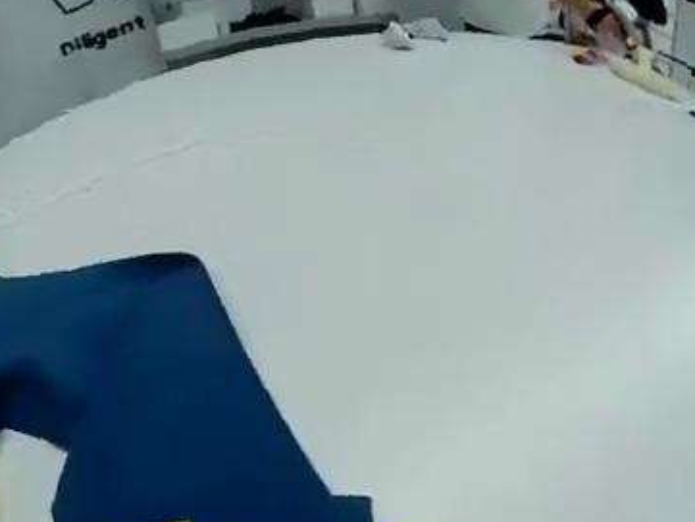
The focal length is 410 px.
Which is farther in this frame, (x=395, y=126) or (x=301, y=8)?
(x=301, y=8)

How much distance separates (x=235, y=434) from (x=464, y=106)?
1.362ft

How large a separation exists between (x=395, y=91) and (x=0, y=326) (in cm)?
46.4

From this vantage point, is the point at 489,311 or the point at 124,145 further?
the point at 124,145

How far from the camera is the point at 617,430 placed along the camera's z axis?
134 mm

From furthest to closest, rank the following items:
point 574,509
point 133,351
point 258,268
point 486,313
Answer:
point 258,268 > point 486,313 > point 133,351 > point 574,509

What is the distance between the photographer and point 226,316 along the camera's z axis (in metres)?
0.173

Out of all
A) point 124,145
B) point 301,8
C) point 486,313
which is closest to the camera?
point 486,313

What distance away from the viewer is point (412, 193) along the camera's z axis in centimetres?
27.1

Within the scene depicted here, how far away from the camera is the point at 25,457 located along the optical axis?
0.124 metres

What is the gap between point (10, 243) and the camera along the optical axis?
0.281 m

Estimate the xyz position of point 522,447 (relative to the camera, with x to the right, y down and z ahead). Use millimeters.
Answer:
(69, 66, 132)

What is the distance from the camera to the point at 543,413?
0.143m

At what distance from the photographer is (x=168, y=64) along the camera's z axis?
169.2 centimetres

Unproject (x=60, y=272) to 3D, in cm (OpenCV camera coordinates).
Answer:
(-18.8, -0.1, 22.2)

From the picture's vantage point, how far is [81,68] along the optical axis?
1.895 m

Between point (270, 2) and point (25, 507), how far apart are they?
275.7 centimetres

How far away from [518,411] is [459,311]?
5.7cm

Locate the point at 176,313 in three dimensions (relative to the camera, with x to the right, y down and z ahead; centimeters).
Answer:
(-7.8, 2.2, 17.4)

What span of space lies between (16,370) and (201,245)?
5.18 inches

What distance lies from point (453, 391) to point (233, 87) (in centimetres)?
54.3

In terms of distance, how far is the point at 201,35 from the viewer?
1670mm

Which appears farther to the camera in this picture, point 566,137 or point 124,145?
point 124,145
